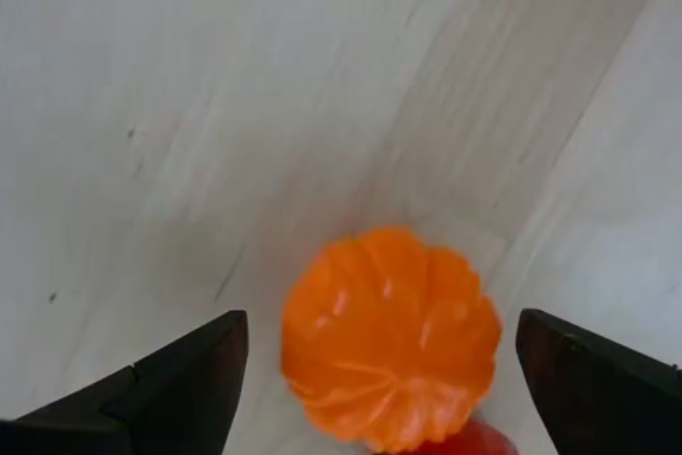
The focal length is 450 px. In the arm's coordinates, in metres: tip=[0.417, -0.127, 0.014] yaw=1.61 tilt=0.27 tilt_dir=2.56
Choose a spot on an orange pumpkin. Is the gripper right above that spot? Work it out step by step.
Orange pumpkin: at (391, 325)
Spot straight below the gripper: (371, 329)
Gap right in the picture ≈ -0.002 m
Gap up in the picture ≈ 0.007 m
Picture right, in the arm's axes = (cos(yaw), sin(yaw)) = (cos(1.61), sin(1.61)) = (-0.039, 0.999)
Picture up, in the arm's axes = (-sin(yaw), cos(yaw)) = (-0.999, -0.039)
Move = gap right * picture right + gap up * picture up = -0.002 * (-0.039, 0.999) + 0.007 * (-0.999, -0.039) = (-0.007, -0.002) m
Target = tip + move = (0.417, -0.127) + (-0.007, -0.002) = (0.410, -0.129) m
Distance to move = sqrt((-0.007)^2 + (-0.002)^2) = 0.007 m
Lined up (within 0.02 m)? 0.007 < 0.02, so yes
